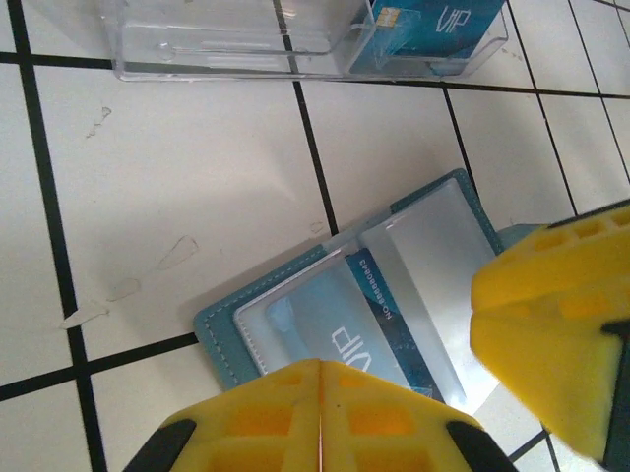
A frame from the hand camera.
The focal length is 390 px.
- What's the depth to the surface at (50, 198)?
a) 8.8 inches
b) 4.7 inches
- b) 4.7 inches
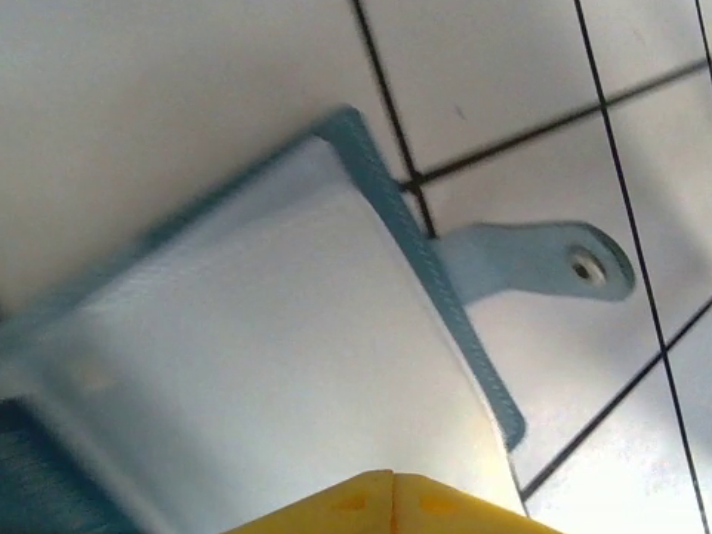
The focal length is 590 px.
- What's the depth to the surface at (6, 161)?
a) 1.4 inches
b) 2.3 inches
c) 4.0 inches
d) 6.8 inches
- c) 4.0 inches
